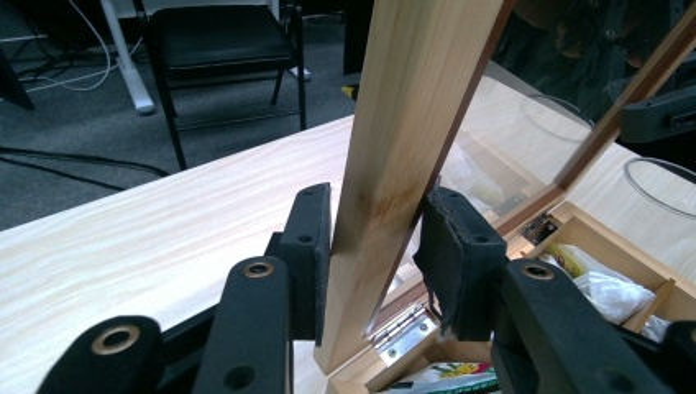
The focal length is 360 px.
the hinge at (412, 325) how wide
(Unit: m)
0.016 meters
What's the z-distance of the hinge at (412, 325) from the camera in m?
0.190 meters
